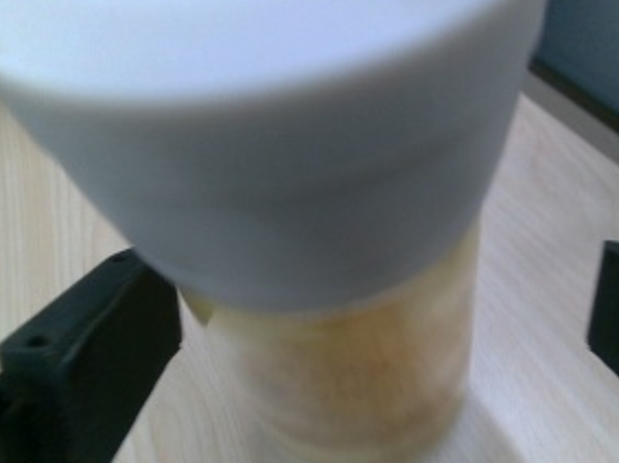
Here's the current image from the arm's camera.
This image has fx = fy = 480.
### camera to pixel 580,429 distance pls
Answer in a sentence.
The distance between the lens and pixel 580,429 is 13.7 centimeters.

### camera to pixel 252,426 distance pls
Answer in a sentence.
The distance between the lens and pixel 252,426 is 15.5 centimeters.

### camera to pixel 567,426 distance pls
Answer in a sentence.
The distance between the lens and pixel 567,426 is 13.8 centimeters.

### camera to pixel 200,450 distance pls
Answer in a sentence.
The distance between the lens and pixel 200,450 is 15.3 centimeters.

### camera to pixel 165,440 distance pls
Answer in a sentence.
The distance between the lens and pixel 165,440 is 15.7 centimeters.

### camera to pixel 160,422 distance pls
Answer in a sentence.
The distance between the lens and pixel 160,422 is 16.1 centimeters.

### Is pixel 504,457 in excess of 5 centimeters from the lens? Yes or no?
Yes

### If you measured straight from pixel 165,440 to pixel 567,426 with a ruler, what would you get? Answer in a sentence.
Pixel 165,440 and pixel 567,426 are 12.6 centimeters apart.

